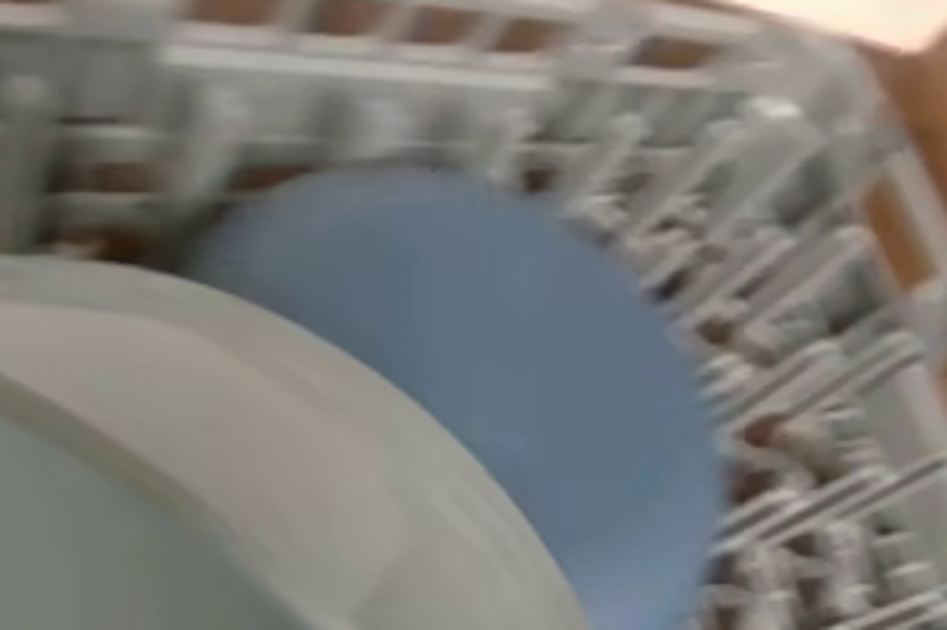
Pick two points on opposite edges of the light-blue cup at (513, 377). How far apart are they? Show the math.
Physical size ≈ 17.1 cm
Edges: (310, 178), (704, 563)
Size in pixels = sqrt((704 - 310)^2 + (563 - 178)^2) = 551 px
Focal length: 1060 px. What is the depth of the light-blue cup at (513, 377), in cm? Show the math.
Depth = focal length * physical size / size in pixels = 1060 * 17.1 / 551 = 32.9 cm
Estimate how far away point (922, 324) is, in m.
0.499
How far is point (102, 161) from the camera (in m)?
0.371
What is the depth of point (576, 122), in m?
0.483
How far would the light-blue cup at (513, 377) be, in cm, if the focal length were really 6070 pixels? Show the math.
Depth = focal length * physical size / size in pixels = 6070 * 17.1 / 551 = 188.4 cm
